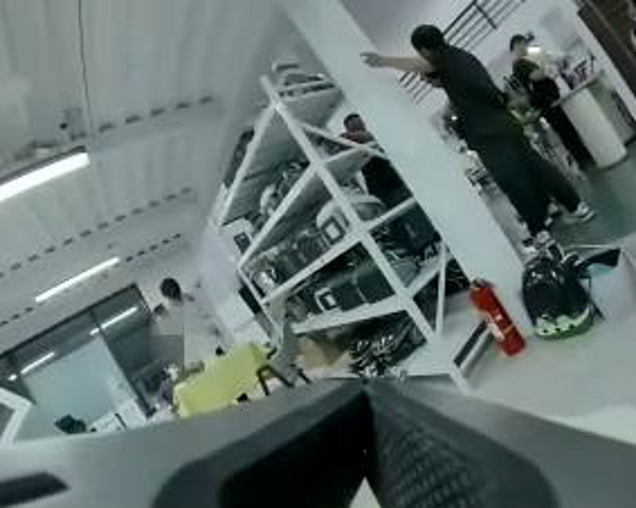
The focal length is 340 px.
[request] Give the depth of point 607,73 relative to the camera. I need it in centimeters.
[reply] 217.0 cm
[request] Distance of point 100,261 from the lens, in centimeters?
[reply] 474.5 cm
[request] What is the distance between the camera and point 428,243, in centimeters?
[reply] 247.0 cm
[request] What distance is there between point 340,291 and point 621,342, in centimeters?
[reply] 169.1 cm
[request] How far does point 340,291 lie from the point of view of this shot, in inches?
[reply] 92.9 in
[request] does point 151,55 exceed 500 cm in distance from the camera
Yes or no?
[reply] no
